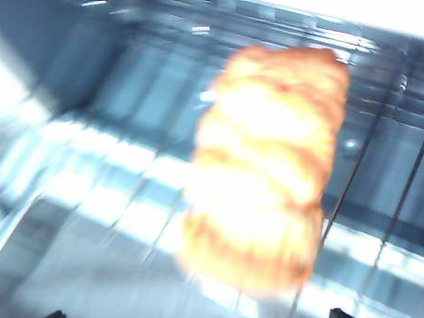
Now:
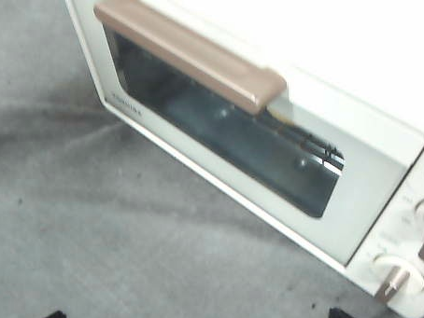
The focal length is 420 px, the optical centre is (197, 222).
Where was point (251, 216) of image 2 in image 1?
hidden
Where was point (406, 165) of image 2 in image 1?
out of view
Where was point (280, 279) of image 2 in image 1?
out of view
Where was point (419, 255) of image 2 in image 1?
out of view
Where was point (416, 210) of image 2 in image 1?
out of view
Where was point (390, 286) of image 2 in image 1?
out of view
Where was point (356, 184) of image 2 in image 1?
out of view
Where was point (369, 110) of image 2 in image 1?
out of view
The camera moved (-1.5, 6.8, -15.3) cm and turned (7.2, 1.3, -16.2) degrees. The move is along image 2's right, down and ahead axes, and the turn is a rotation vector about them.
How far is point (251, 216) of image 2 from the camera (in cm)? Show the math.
In image 1: hidden, so can't triangulate
Depth by eye: about 41.6 cm
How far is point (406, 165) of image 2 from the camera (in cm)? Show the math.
In image 1: out of view, so can't triangulate
Depth by eye: about 22.2 cm
